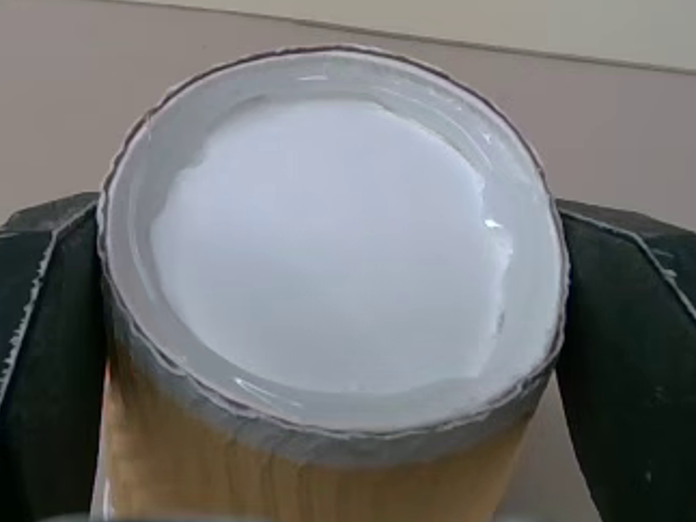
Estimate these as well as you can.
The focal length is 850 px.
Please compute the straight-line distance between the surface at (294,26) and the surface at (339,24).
13 mm

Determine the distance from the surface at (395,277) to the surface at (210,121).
30 mm

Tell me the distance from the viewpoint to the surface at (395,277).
90 mm

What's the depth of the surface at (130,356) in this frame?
85 mm

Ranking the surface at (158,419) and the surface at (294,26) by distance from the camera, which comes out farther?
The surface at (294,26)

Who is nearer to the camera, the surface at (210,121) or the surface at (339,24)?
The surface at (210,121)

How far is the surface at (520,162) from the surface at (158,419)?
49 mm

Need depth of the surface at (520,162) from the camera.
99 mm

